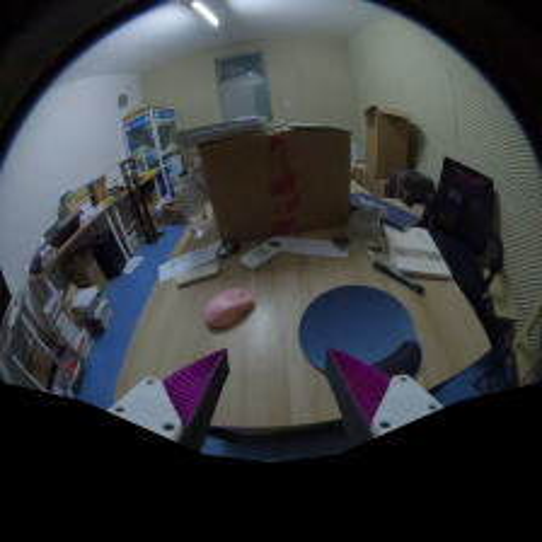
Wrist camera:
If the image were mirrored left to right before planning, on which side, left or right, would the notebook appear?

left

Which direction, right or left as seen in the image, should the notebook be nudged to get it closer to the pink mouse?

left

